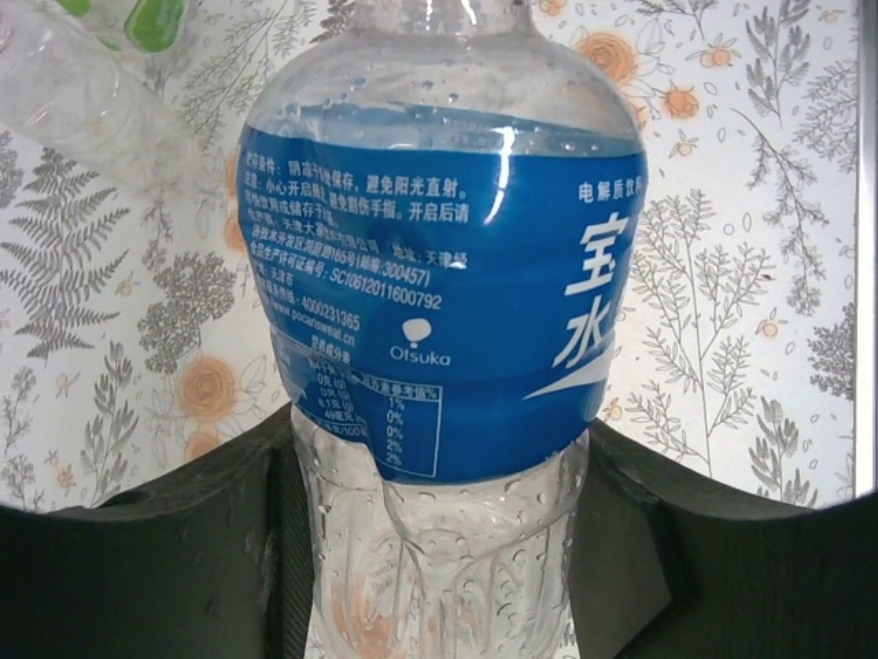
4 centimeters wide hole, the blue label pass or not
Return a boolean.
False
